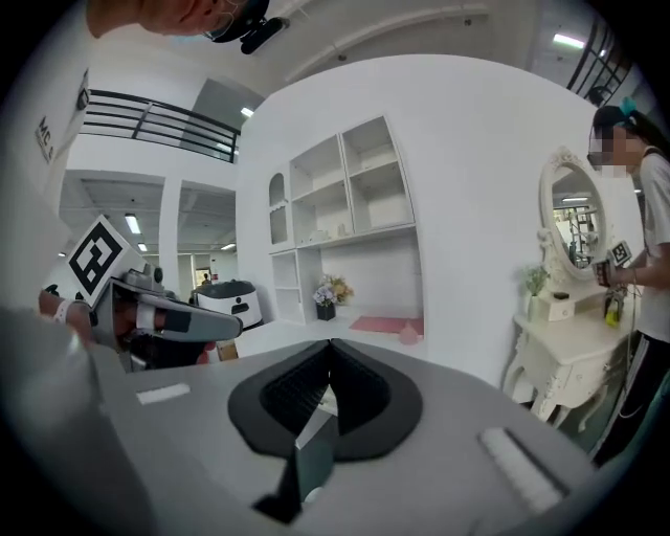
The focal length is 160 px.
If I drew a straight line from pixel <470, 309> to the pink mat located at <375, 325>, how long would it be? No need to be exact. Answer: about 548 mm
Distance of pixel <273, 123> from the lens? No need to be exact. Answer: about 1368 mm
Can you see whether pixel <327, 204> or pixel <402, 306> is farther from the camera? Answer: pixel <327, 204>
